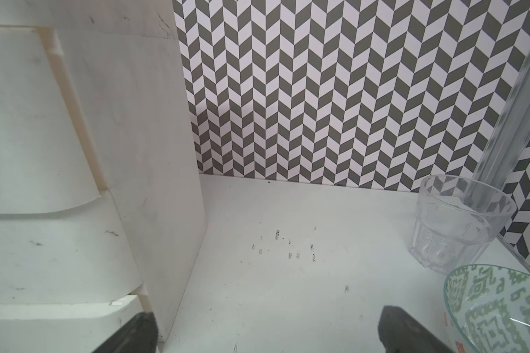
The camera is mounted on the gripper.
what's the forward distance to the green-patterned bowl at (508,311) from the fingertips along the approach axis
Answer in cm. No need to be exact. roughly 8 cm
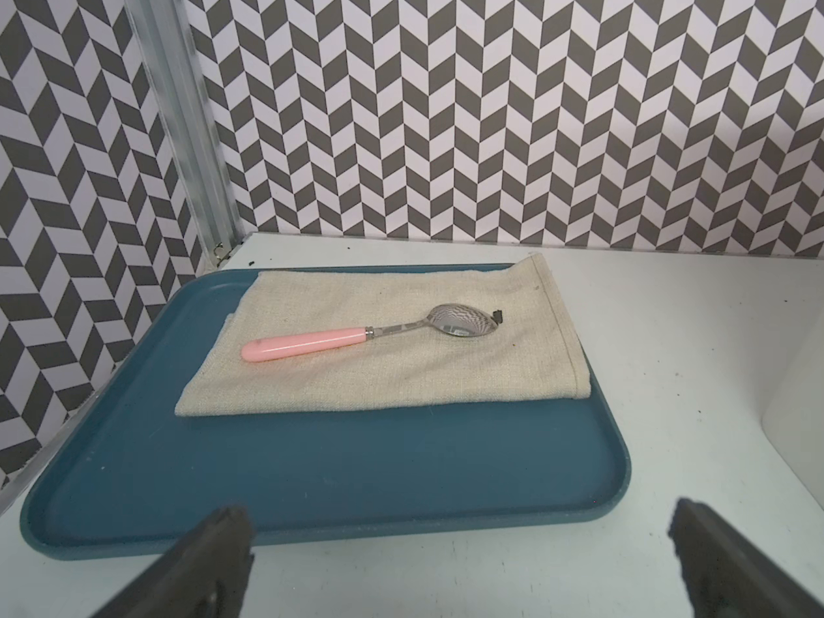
what's the forward distance to the blue tray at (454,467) from the fingertips along the approach axis
Answer in cm. No need to be exact. roughly 11 cm
